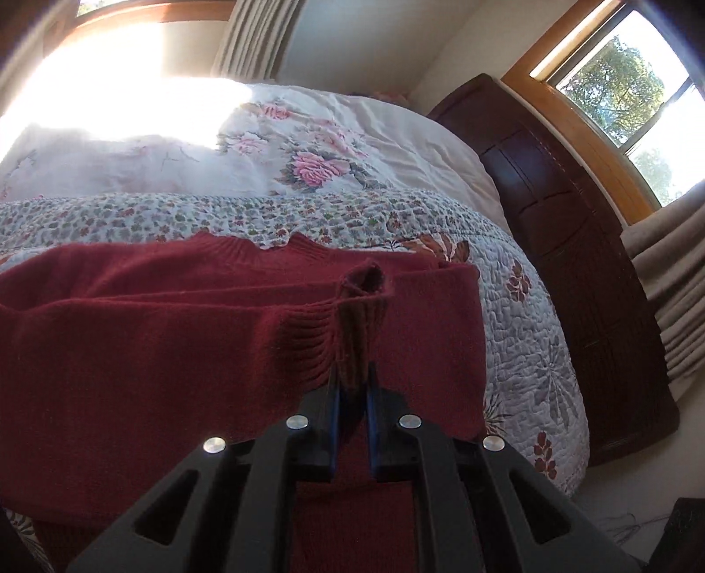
Q: What's the depth of the sleeve at pixel (154, 325) in this frame? No need to be exact. Reply in plain English.
A: Its depth is about 13 cm.
Q: Distance of point (362, 496) from the lens? No need to be exact. Reply in plain English.
A: Depth: 14 cm.
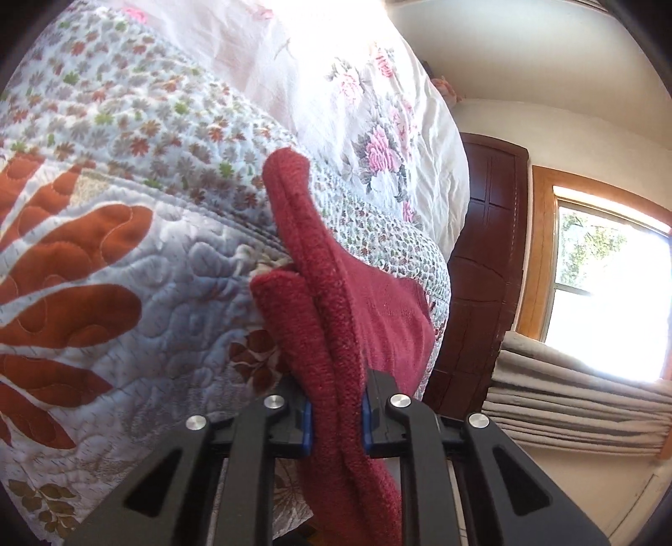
Q: What's the depth of point (247, 320) in this frame? No need to be exact. Reply in plain English.
A: Its depth is about 16 cm.
Q: Distance of the red garment at pixel (336, 293) from the lens? No need to be exact. Reply in plain English.
A: Depth: 9 cm.
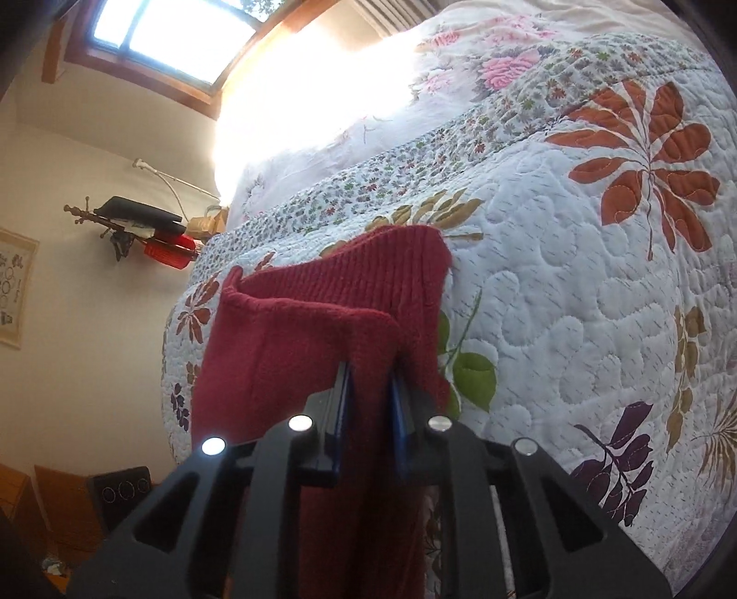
Q: What's the depth of point (176, 222) in this frame? No need to be exact. Reply in plain English.
A: Its depth is about 189 cm.
Q: Distance of the wall rack at pixel (148, 231) from the lens? No need to be exact. Reply in plain English.
A: Depth: 173 cm.
